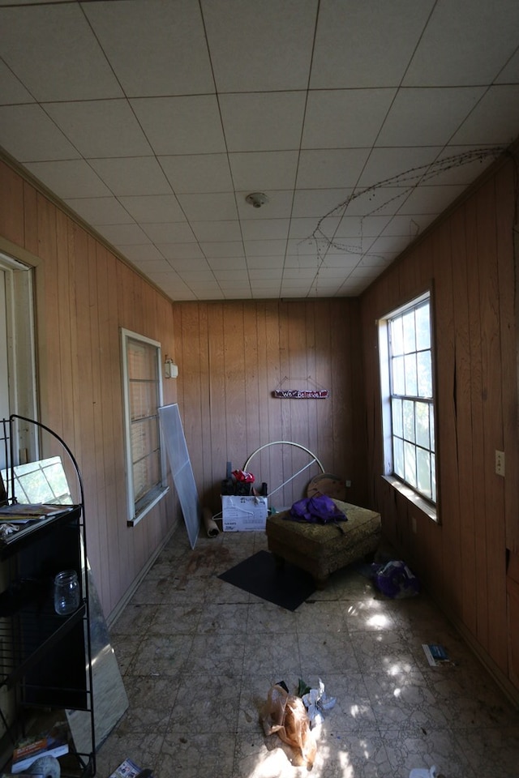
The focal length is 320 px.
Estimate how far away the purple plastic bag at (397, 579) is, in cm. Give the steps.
Edges: (371, 579), (417, 580)
Real size ≈ 33.7 cm
Apparent size = √((417 − 371)² + (580 − 579)²) = 46 px
Distance from the camera = focal length × real size / apparent size = 320 × 33.7 / 46 = 234.4 cm
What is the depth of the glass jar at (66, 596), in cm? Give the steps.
Edges: (66, 570), (66, 616)
Real size ≈ 19.1 cm
Apparent size = 616 − 570 = 46 px
Distance from the camera = focal length × real size / apparent size = 320 × 19.1 / 46 = 132.9 cm
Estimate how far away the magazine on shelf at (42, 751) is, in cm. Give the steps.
Edges: (13, 753), (68, 753)
Real size ≈ 22.7 cm
Apparent size = 68 − 13 = 55 px
Distance from the camera = focal length × real size / apparent size = 320 × 22.7 / 55 = 132.1 cm
